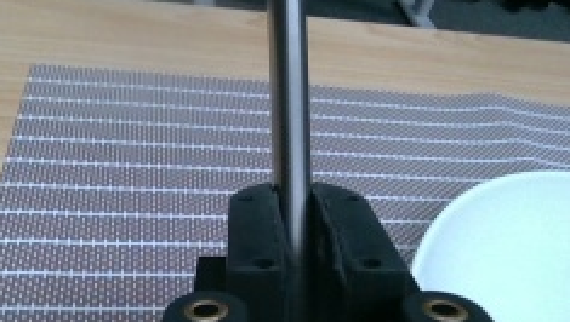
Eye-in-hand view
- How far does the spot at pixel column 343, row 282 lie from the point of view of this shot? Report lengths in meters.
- 0.077 meters
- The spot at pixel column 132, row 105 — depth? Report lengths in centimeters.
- 22.6 centimeters
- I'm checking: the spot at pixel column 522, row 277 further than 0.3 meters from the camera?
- no
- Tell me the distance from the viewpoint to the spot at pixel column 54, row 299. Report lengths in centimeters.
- 15.1 centimeters
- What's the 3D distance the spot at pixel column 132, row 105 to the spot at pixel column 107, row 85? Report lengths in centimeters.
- 1.7 centimeters
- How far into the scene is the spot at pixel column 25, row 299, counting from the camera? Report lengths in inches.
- 5.9 inches
